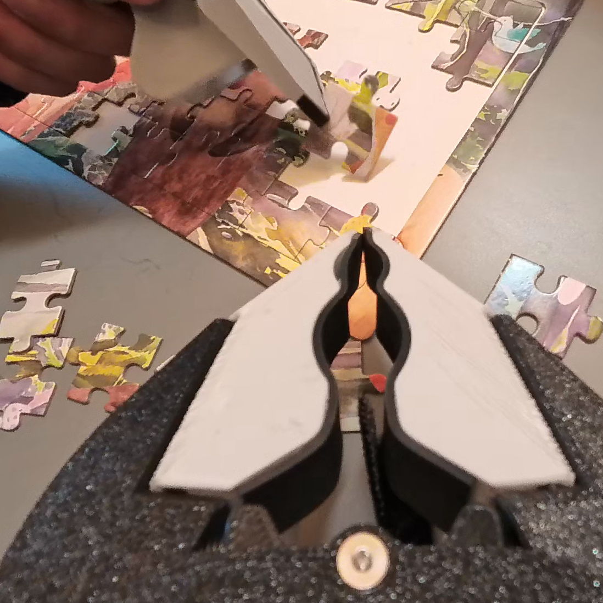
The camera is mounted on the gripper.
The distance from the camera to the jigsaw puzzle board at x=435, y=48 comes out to 219 mm.
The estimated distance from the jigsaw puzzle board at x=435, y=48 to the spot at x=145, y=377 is 215 mm.
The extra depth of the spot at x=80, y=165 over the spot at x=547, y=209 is 93 mm.
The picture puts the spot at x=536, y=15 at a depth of 206 mm.
